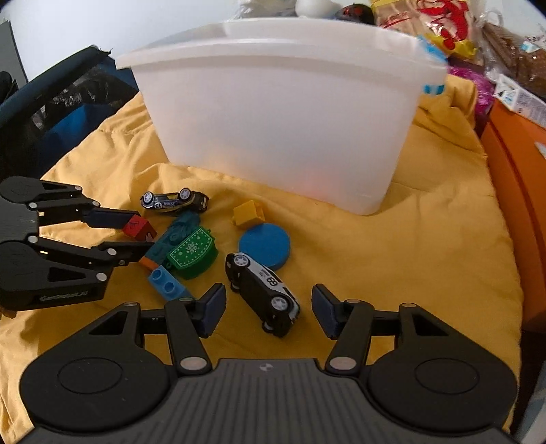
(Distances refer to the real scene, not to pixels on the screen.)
**Question:** For the log: distance between the spot at pixel (203,198) and the spot at pixel (423,139)?
**Answer:** 27.8 cm

**Question:** What's the z-distance of the spot at pixel (421,144) from the camera?
**Answer:** 26.6 cm

**Question:** What distance separates the spot at pixel (239,191) from the spot at pixel (184,221)?
**Answer:** 5.5 cm

**Question:** From this vantage point, how far off is the spot at pixel (158,259)?
**Answer:** 18.0 cm

**Question:** Please report the distance between the lens and the spot at pixel (203,198).
**Answer:** 21.2 cm

**Question:** How far from the camera would you say the spot at pixel (423,139) is?
**Answer:** 27.2 cm

**Question:** From where this photo was taken, how far away is the spot at pixel (319,206)?
**Answer:** 21.9 cm

**Question:** Estimate depth: the spot at pixel (184,221).
**Answer:** 20.2 cm

